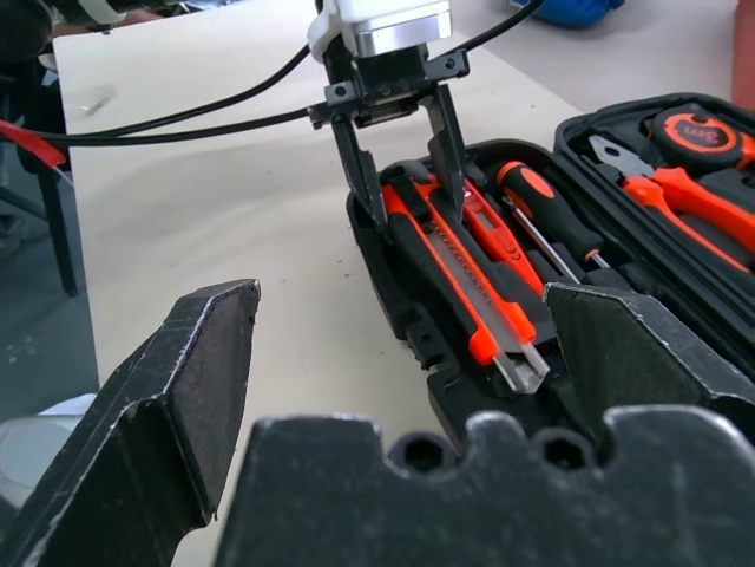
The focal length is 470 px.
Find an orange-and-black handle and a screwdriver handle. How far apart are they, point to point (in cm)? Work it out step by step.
Orange-and-black handle: at (696, 141), depth ~ 30.2 cm
Screwdriver handle: at (538, 200), depth ~ 27.5 cm
Difference in the image plane ~ 11.9 cm
Depth difference = 30.2 - 27.5 = 2.7 cm
Straight-line distance = sqrt(difference in the image plane**2 + depth difference**2) = sqrt(11.9**2 + 2.7**2) = 12.2 cm
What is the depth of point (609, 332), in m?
0.079
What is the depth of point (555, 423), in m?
0.199
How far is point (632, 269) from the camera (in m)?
0.242
